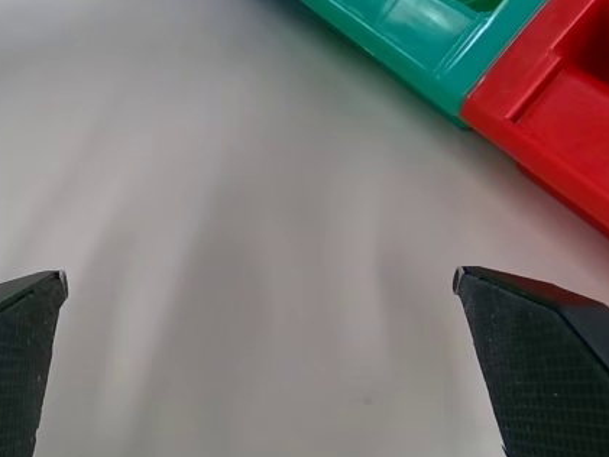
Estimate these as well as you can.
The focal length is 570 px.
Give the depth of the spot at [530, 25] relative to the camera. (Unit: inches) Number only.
7.2
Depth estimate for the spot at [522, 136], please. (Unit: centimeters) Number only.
17.9
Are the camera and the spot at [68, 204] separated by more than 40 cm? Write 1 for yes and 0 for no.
0
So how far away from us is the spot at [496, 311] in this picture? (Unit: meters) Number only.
0.094
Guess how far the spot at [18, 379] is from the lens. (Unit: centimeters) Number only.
7.6
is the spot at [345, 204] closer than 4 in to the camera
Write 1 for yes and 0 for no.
0
